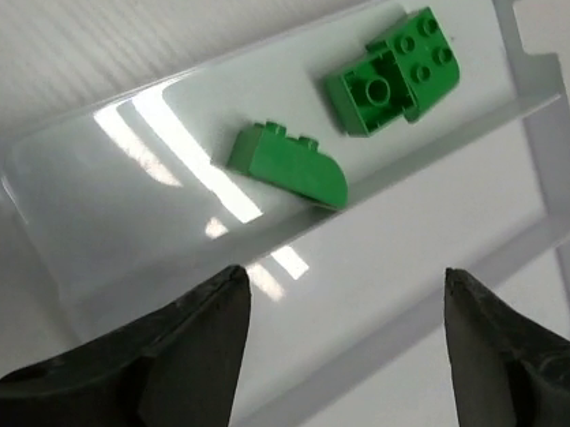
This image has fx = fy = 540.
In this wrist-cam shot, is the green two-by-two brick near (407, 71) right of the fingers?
yes
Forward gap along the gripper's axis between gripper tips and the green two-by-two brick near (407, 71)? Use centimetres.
Still 13.7 centimetres.
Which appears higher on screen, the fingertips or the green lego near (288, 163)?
The green lego near (288, 163) is higher in the picture.
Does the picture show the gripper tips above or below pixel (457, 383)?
The gripper tips appear above pixel (457, 383) in the picture.
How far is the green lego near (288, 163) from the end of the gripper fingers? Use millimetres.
Around 88 millimetres, I'd say.
